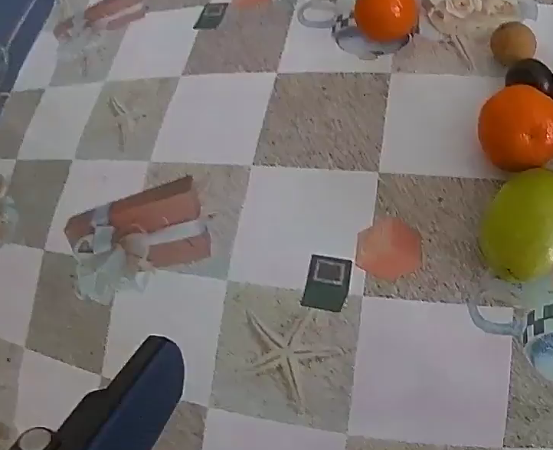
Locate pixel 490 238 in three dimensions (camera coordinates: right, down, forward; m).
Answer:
(0.084, 0.006, 0.172)

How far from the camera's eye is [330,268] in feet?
0.702

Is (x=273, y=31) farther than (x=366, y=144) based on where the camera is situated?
Yes

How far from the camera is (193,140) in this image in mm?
265

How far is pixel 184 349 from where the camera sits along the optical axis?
224 mm

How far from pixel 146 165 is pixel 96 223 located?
0.046 meters

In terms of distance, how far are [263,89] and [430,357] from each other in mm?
171

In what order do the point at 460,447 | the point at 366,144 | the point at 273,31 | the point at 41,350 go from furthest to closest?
1. the point at 273,31
2. the point at 41,350
3. the point at 366,144
4. the point at 460,447

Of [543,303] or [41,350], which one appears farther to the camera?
[41,350]

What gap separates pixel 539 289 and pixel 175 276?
0.575ft

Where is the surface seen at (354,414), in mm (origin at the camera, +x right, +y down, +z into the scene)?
(31, 82, 189)

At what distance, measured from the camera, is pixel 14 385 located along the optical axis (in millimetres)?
251

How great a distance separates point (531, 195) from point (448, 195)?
0.048 meters

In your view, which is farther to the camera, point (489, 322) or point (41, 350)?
point (41, 350)

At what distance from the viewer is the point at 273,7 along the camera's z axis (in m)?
0.286

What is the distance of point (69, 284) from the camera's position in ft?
0.851

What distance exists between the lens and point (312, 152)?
23.8 cm

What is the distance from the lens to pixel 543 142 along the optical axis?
175 millimetres

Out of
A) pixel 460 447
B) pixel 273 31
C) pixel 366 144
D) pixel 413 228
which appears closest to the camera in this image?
pixel 460 447

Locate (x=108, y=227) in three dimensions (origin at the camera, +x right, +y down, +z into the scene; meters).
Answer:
(-0.099, 0.002, 0.263)

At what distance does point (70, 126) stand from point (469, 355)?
287mm

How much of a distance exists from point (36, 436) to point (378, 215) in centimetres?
17.6

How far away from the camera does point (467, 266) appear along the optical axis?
0.195m
